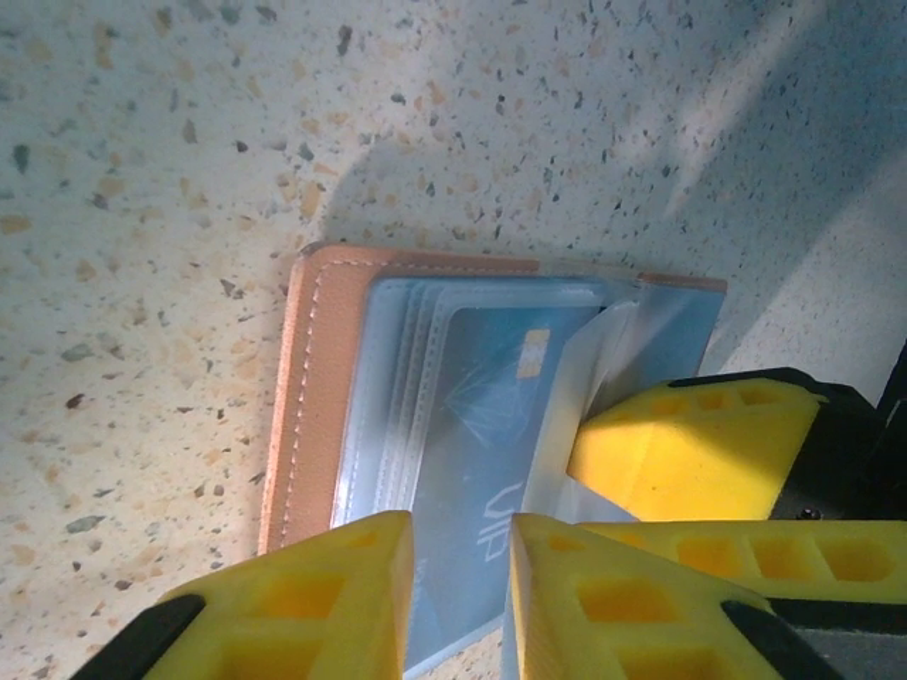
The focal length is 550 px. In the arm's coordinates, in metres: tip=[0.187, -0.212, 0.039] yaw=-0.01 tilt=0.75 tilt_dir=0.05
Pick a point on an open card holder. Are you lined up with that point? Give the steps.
Open card holder: pixel (319, 397)
Where the gripper would land, going straight down: (388, 482)
Gap right in the picture: about -0.010 m
Gap up in the picture: about 0.021 m
Picture right, in the arm's axes = (cos(yaw), sin(yaw)) = (cos(-0.01), sin(-0.01)) = (1.000, -0.010)
Picture up, in the arm's axes = (-sin(yaw), cos(yaw)) = (0.010, 1.000)
Move = gap right * picture right + gap up * picture up = -0.010 * (1.000, -0.010) + 0.021 * (0.010, 1.000) = (-0.010, 0.021) m
Target = tip + move = (0.187, -0.212) + (-0.010, 0.021) = (0.177, -0.191) m
Length of the move = sqrt((-0.010)^2 + 0.021^2) = 0.023 m
Lined up (within 0.02 m)? 0.023 >= 0.02, so no
